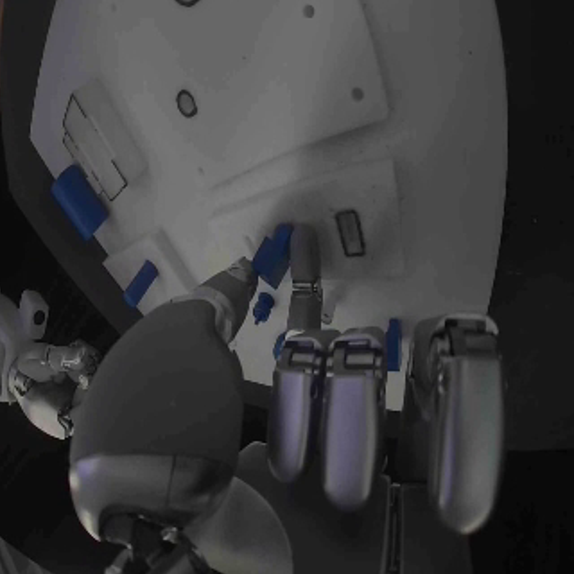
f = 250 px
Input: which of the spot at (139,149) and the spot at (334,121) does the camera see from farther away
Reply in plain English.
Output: Probably the spot at (139,149).
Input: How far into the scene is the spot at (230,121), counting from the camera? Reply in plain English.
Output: 10.1cm.
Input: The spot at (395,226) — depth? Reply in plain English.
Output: The camera is 10.7cm from the spot at (395,226).
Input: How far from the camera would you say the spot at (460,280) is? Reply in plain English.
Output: 11.6cm.
